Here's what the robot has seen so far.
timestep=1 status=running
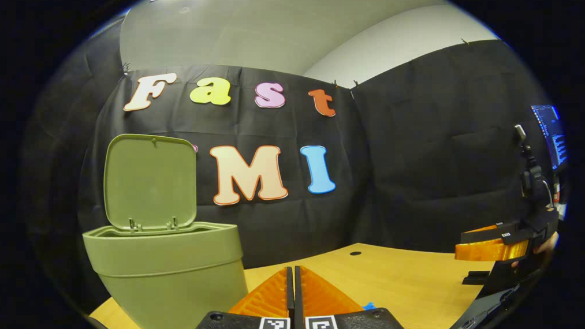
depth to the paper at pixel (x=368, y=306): 26.2 centimetres.
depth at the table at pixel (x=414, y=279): 32.1 centimetres.
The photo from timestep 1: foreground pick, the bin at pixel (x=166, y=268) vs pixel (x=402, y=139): The bin at pixel (x=166, y=268).
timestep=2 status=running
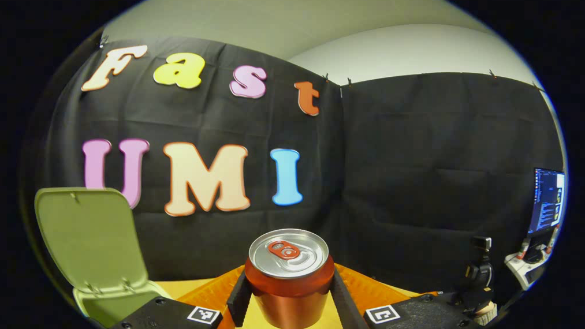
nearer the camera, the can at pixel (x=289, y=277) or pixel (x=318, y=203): The can at pixel (x=289, y=277).
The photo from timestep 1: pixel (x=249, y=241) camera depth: 68.4 centimetres.
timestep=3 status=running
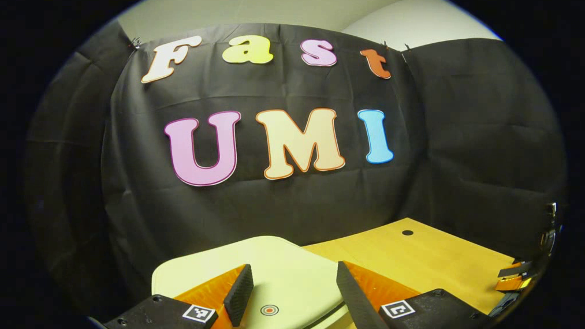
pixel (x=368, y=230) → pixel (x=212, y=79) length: 102.5 centimetres.
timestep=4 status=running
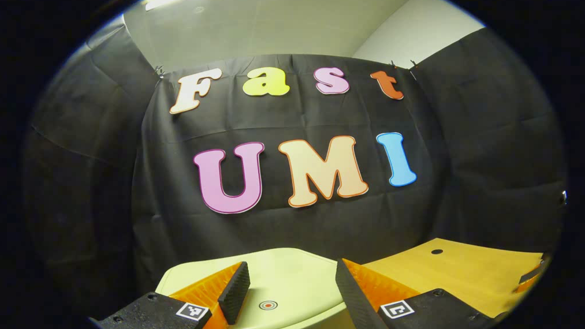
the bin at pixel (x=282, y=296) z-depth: 10.5 centimetres.
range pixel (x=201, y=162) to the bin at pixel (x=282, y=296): 68.6 centimetres.
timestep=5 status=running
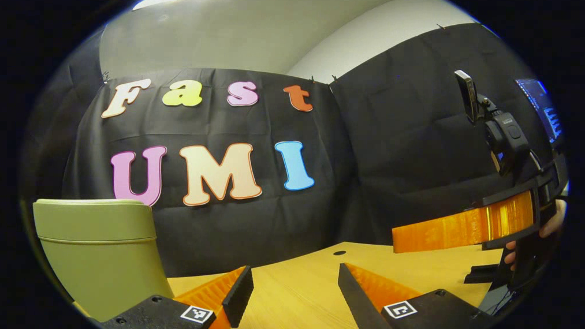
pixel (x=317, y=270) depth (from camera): 50.2 centimetres.
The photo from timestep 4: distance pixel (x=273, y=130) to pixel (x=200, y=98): 42.1 centimetres.
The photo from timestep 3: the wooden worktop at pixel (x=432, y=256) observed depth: 41.4 centimetres.
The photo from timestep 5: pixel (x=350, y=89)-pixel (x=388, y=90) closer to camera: Pixel (x=388, y=90).
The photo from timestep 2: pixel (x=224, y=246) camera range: 61.9 centimetres.
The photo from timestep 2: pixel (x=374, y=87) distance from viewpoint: 101.8 centimetres.
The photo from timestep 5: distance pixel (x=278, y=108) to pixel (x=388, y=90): 67.9 centimetres.
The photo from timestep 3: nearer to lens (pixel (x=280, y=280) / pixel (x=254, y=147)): Pixel (x=280, y=280).
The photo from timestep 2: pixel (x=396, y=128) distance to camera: 90.1 centimetres.
